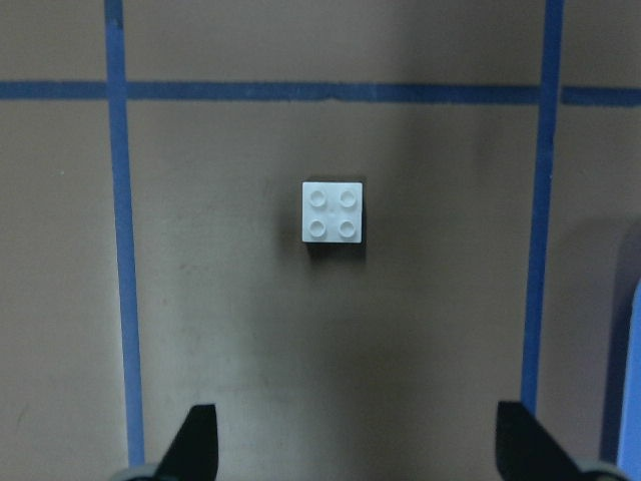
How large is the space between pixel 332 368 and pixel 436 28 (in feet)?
0.663

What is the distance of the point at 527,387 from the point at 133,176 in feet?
0.862

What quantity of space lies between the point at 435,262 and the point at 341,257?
55 millimetres

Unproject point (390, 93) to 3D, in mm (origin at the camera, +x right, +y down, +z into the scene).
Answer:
(37, -82, 257)

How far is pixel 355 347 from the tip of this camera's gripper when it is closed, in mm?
118

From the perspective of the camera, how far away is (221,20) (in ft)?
0.825

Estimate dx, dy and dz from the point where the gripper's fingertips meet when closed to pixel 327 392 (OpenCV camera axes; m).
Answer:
(-0.010, 0.033, 0.121)

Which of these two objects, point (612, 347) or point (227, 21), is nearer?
point (227, 21)

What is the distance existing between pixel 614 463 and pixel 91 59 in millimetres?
386

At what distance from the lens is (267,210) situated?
0.268 meters

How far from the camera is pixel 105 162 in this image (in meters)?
0.262

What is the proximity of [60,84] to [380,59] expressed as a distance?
0.176m

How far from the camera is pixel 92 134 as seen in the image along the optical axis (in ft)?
0.849

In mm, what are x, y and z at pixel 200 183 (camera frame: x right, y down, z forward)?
(-70, -33, 265)

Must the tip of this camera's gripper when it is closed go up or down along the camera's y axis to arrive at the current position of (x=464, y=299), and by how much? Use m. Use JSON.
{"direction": "up", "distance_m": 0.024}

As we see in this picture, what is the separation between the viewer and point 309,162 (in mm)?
263

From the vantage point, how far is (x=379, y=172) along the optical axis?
26.4cm

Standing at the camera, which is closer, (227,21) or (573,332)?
(227,21)

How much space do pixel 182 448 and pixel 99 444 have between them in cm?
21.0

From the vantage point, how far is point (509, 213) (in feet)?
0.877

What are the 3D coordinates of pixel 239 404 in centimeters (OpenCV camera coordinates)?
(-5.1, 9.8, 28.3)

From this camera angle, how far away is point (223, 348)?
278 mm

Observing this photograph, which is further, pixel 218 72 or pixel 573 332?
pixel 573 332

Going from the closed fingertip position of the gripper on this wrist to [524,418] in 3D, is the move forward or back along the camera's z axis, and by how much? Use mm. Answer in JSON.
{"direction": "back", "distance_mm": 29}

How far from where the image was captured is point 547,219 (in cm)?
26.7
